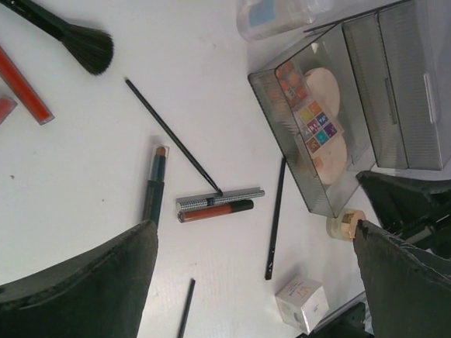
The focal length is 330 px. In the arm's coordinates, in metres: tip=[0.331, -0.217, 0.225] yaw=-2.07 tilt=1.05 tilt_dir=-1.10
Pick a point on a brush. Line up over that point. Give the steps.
Brush: at (86, 42)
Where the gripper would land: (90, 194)
Offset right in the image ≈ -0.004 m
Offset up in the image ≈ 0.129 m
Image right, in the arm's axes = (cos(yaw), sin(yaw)) = (cos(-2.07), sin(-2.07)) = (-0.479, -0.878)
Image up, in the arm's axes = (-sin(yaw), cos(yaw)) = (0.878, -0.479)
Move = offset right × image right + offset up × image up = -0.004 × (-0.479, -0.878) + 0.129 × (0.878, -0.479) = (0.115, -0.058) m
New position = tip + move = (0.331, -0.217) + (0.115, -0.058) = (0.446, -0.275) m
Length of the move = √(0.115² + (-0.058)²) = 0.129 m
Lined up already (within 0.02 m)? 0.129 ≥ 0.02, so no
